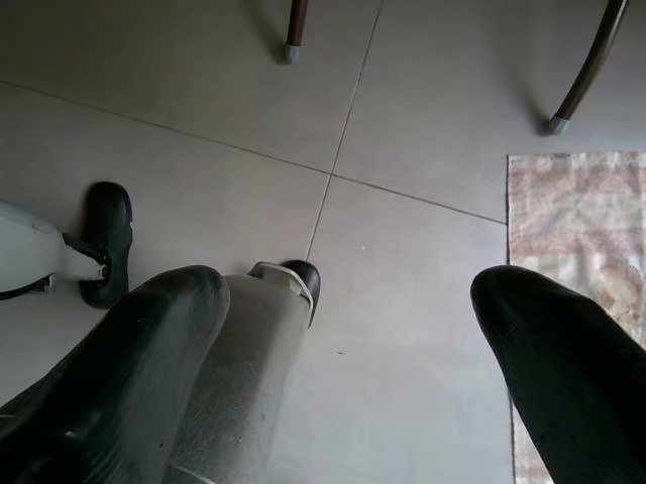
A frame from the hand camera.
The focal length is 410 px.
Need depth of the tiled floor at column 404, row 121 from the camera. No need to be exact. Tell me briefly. Close to 628 mm.
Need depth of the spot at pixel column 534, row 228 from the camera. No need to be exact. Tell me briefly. Close to 631 mm.
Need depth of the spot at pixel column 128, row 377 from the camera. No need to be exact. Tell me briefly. Close to 59 mm.
